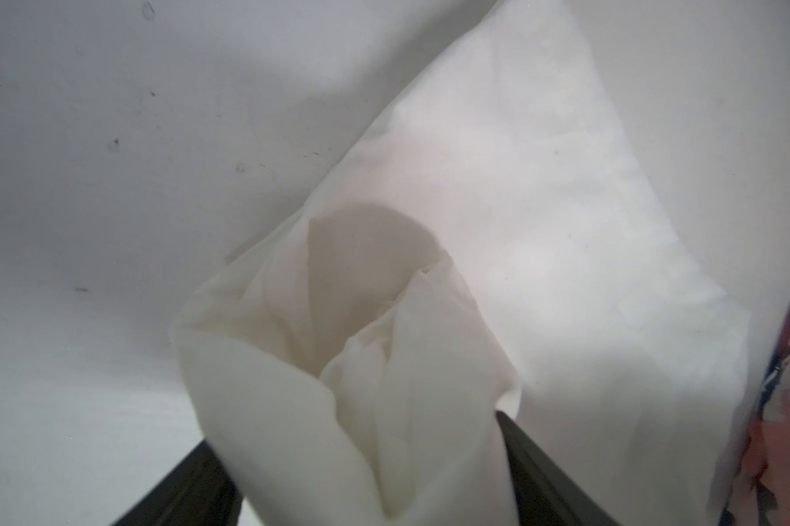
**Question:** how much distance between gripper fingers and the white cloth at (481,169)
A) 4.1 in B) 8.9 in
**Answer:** A) 4.1 in

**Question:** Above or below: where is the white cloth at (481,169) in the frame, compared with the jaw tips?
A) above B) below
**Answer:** A) above

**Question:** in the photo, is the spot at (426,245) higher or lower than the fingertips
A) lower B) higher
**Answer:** B) higher

